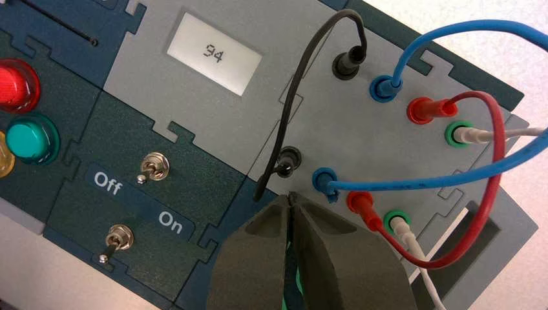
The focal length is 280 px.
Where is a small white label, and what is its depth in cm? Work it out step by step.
Location: (204, 48)
Edges: (176, 32), (251, 76)
Size in pixels = √((251 − 176)² + (76 − 32)²) = 87 px
Physical size ≈ 4.8 cm
Depth = focal length × physical size ÷ size in pixels = 280 × 4.8 ÷ 87 = 15.4 cm
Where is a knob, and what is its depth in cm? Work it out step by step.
Location: (19, 82)
Edges: (20, 60), (20, 112)
Size in pixels = 112 − 60 = 52 px
Physical size ≈ 3.0 cm
Depth = focal length × physical size ÷ size in pixels = 280 × 3.0 ÷ 52 = 16.2 cm
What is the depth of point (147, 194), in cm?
16.5
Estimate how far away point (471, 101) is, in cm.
13.7
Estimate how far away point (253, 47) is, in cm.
14.6
